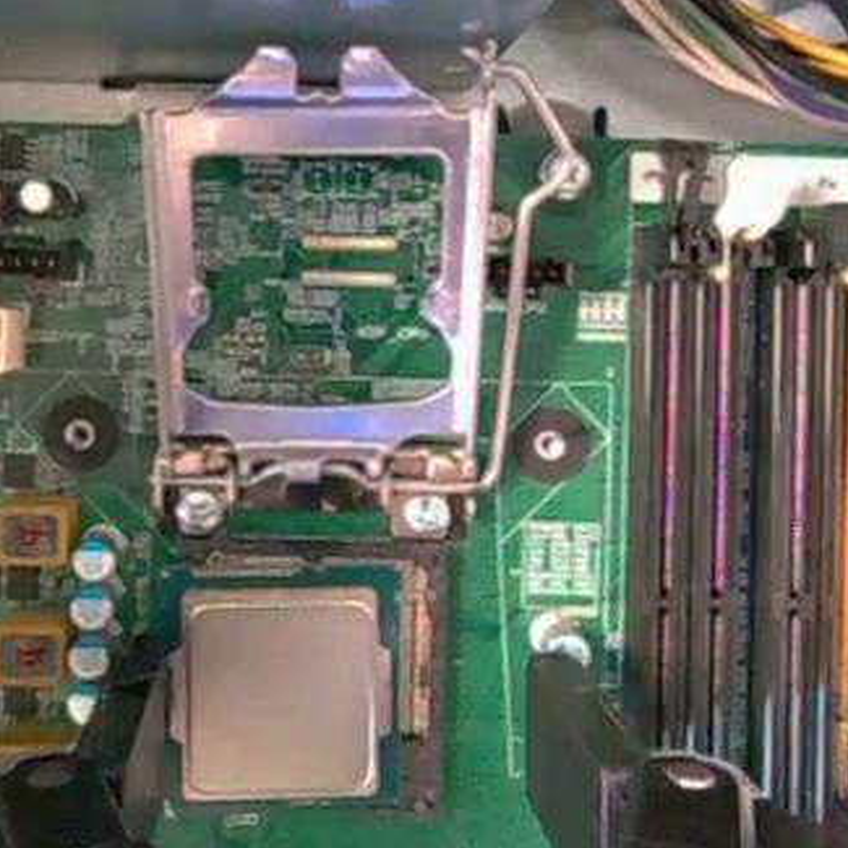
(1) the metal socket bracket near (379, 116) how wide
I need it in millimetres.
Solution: I'd estimate 47 millimetres.
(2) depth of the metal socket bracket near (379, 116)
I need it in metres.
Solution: It's roughly 0.142 metres from the lens.
